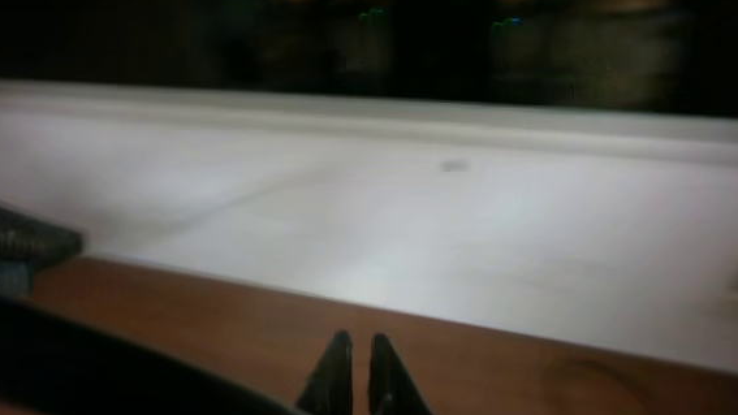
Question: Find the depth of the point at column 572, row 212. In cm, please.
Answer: It's 54.3 centimeters away.

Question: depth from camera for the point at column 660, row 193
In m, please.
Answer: About 0.494 meters.

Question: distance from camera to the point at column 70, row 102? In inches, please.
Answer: Its depth is about 25.7 inches.

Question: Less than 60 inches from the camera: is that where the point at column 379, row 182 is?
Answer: Yep

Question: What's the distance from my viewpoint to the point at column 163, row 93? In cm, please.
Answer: That's 62.2 centimeters.

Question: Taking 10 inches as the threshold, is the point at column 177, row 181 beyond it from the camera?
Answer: Yep

